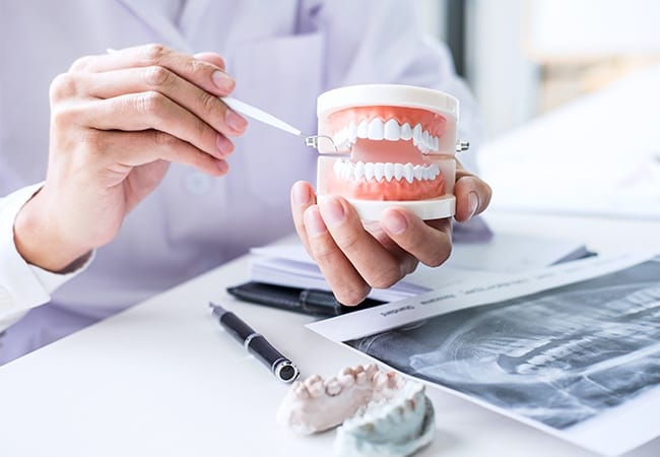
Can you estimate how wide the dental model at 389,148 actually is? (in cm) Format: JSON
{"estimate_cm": 7.4}
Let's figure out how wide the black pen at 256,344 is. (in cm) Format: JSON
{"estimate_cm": 1.1}
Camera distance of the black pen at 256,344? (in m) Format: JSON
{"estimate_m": 0.560}
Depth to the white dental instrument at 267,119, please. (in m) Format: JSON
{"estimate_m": 0.588}
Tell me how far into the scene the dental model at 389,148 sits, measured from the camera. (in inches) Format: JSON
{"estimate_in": 23.5}
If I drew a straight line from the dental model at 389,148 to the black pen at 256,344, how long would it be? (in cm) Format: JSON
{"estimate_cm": 13.5}
